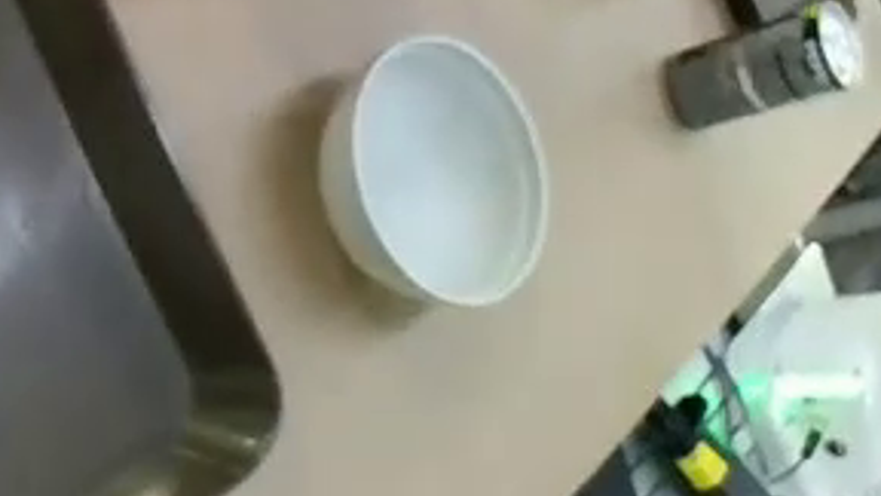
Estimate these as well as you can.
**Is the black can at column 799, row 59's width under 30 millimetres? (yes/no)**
No.

